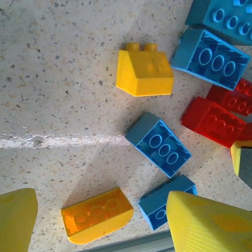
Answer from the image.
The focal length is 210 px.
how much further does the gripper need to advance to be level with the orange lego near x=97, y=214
2.5 in.
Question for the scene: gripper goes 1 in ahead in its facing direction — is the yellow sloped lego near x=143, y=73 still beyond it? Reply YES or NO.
YES.
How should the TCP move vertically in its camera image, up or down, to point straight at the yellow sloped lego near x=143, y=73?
Up.
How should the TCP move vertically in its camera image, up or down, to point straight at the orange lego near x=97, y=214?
Down.
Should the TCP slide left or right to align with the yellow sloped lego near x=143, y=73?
Right.
